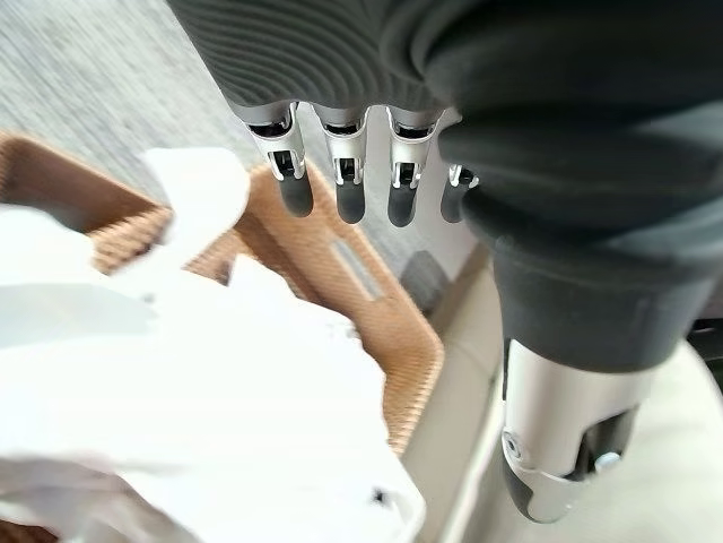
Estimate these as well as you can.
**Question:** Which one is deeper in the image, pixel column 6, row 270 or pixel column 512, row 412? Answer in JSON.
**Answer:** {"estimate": "pixel column 6, row 270"}

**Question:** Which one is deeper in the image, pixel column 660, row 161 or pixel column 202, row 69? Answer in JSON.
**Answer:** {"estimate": "pixel column 202, row 69"}

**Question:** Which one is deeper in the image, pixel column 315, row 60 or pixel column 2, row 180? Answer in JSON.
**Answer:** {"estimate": "pixel column 2, row 180"}

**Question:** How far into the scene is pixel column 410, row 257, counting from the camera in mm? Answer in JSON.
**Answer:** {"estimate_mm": 746}

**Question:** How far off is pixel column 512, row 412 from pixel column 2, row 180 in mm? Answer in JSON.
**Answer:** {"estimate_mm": 445}

